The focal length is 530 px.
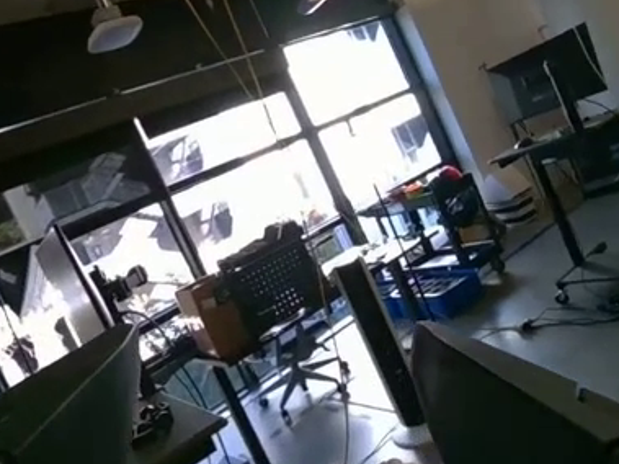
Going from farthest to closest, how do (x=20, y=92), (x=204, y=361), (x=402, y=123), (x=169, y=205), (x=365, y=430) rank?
(x=402, y=123), (x=169, y=205), (x=20, y=92), (x=365, y=430), (x=204, y=361)

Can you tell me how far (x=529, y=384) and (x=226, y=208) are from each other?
4126mm

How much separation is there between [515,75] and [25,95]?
3.043 metres

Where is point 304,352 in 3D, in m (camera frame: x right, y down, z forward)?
(-0.045, 0.829, 3.655)

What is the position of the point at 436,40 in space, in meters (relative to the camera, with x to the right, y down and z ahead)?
(1.204, -1.858, 5.423)

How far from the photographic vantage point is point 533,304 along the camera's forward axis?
11.813 ft

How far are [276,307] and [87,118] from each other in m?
2.023

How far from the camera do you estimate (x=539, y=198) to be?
17.928 ft

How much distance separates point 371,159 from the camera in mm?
5129

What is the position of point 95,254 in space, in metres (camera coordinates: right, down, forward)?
(-1.477, 0.150, 3.483)

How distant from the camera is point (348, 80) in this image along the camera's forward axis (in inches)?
201.82

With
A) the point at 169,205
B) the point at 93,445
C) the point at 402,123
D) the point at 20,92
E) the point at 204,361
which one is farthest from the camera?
the point at 402,123

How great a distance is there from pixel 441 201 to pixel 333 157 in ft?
3.489

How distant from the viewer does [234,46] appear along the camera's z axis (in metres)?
4.327

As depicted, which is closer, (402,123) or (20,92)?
(20,92)

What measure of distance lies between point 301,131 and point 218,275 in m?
2.440

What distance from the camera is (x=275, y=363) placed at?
360.9cm

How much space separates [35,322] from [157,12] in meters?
2.479

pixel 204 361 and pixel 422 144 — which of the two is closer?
pixel 204 361

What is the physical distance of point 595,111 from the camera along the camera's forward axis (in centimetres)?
311.2

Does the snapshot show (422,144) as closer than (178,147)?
No

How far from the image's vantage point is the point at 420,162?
5522mm

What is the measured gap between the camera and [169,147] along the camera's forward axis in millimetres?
3922
